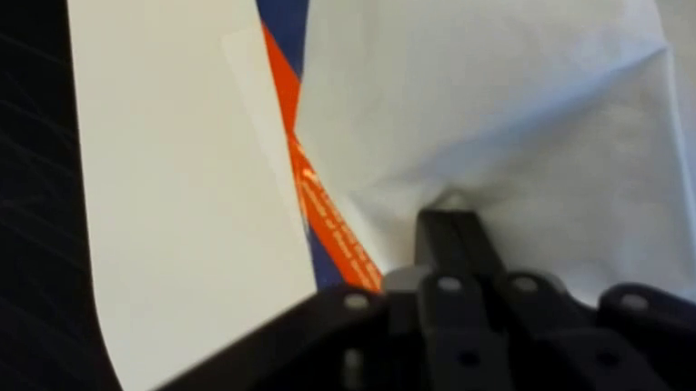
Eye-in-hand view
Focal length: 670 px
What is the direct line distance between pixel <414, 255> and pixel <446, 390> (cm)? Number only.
7.3
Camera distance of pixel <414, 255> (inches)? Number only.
6.4
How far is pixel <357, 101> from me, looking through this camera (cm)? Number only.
16.6
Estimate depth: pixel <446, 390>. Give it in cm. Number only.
9.1
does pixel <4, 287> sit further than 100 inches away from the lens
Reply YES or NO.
NO
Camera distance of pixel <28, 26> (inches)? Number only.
60.9
